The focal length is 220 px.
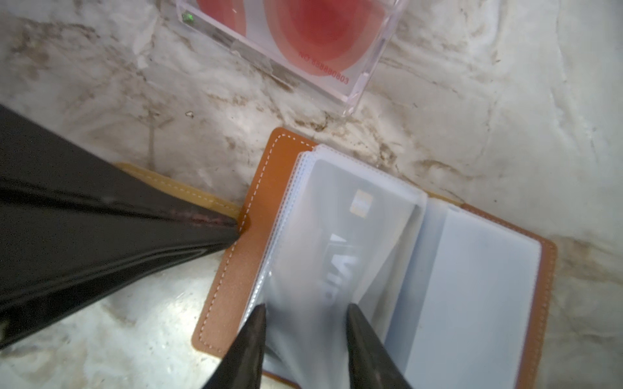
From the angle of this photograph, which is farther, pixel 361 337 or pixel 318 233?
pixel 318 233

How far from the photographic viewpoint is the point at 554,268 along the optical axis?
4.50 inches

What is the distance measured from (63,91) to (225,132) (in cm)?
8.4

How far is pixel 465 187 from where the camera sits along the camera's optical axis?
0.117 metres

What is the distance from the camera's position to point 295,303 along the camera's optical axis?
0.095 metres

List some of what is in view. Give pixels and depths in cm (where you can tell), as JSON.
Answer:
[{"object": "clear plastic case", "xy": [364, 77]}, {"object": "tan card holder", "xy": [246, 249], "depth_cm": 10.3}]

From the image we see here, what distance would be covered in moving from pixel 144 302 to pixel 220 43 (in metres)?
0.126

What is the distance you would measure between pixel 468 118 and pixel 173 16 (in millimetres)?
170

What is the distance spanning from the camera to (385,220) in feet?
0.330

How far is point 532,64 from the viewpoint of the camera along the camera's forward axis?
0.418 feet

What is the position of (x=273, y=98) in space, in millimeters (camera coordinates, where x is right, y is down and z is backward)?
(-18, -47, -116)

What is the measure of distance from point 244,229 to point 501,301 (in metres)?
0.129

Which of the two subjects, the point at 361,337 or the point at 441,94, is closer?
the point at 361,337

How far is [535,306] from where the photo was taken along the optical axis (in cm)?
11.0

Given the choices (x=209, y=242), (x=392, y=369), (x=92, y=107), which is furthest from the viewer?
(x=92, y=107)

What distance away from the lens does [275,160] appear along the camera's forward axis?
109 mm

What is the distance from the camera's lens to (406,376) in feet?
0.321

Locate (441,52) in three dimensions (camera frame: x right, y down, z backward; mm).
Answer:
(77, -75, -125)
